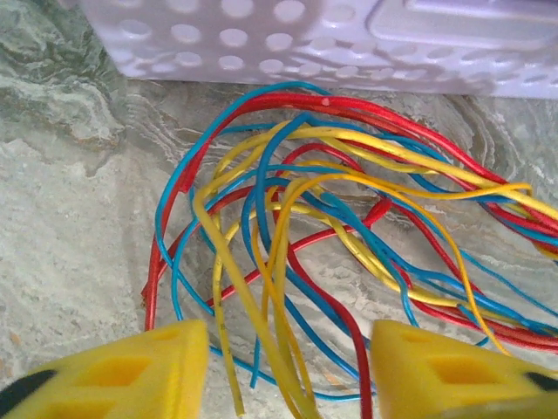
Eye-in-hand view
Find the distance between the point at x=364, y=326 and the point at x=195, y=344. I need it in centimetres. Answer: 8.3 centimeters
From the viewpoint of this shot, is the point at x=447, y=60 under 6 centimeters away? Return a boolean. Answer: false
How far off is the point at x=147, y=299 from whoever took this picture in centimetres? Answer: 12.6 centimeters
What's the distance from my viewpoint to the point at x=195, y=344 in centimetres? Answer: 8.4 centimeters
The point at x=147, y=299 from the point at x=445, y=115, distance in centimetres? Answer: 15.7 centimeters
